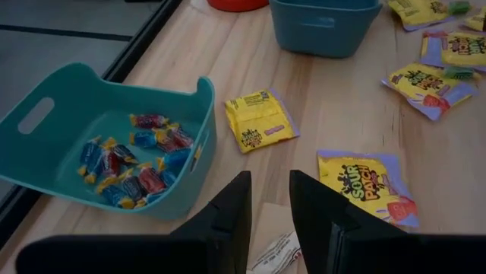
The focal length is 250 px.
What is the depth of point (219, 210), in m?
0.069
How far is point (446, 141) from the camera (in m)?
0.262
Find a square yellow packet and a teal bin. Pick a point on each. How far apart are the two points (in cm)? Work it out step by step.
Square yellow packet: pixel (421, 12), depth ≈ 37.2 cm
Teal bin: pixel (321, 27), depth ≈ 30.7 cm
Difference across the image ≈ 18.1 cm
Depth difference = 37.2 − 30.7 = 6.5 cm
Straight-line distance = √(difference across the image² + depth difference²) = √(18.1² + 6.5²) = 19.2 cm
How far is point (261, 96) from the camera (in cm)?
31.4
